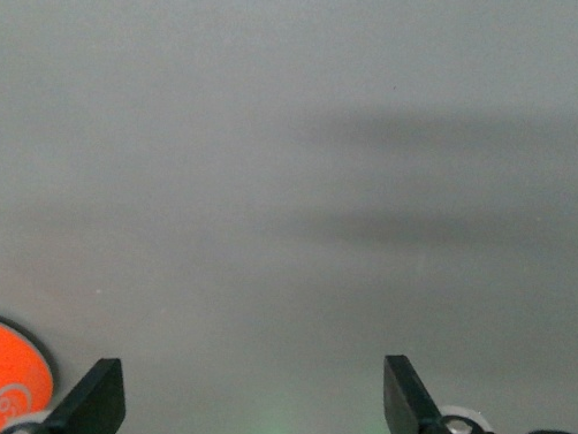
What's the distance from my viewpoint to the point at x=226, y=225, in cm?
49.0 centimeters
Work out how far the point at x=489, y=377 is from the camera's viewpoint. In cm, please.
55.1 centimeters
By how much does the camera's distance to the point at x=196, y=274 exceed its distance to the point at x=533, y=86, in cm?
11.8 centimeters
